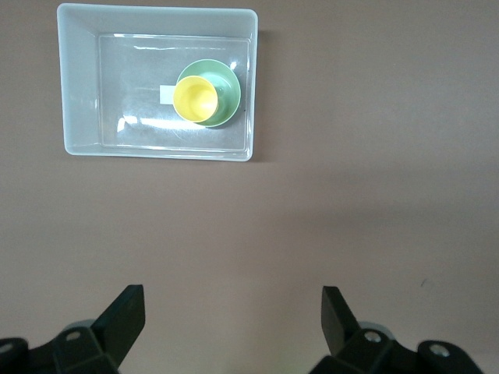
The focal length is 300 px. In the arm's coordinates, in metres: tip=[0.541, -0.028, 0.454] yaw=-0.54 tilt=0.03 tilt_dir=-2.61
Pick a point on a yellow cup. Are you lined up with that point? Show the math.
Yellow cup: at (195, 93)
Going straight down, the gripper lands at: (250, 195)
Gap right in the image ≈ -0.090 m
Gap up in the image ≈ 0.189 m
Image right, in the arm's axes = (cos(yaw), sin(yaw)) = (cos(-0.54), sin(-0.54)) = (0.858, -0.514)
Image up, in the arm's axes = (-sin(yaw), cos(yaw)) = (0.514, 0.858)
Move = gap right × image right + gap up × image up = -0.090 × (0.858, -0.514) + 0.189 × (0.514, 0.858) = (0.020, 0.208) m
Goal = tip + move = (0.541, -0.028) + (0.020, 0.208) = (0.561, 0.180) m
Distance to move = √(0.020² + 0.208²) = 0.209 m
Lined up (within 0.02 m)? 0.209 ≥ 0.02, so no
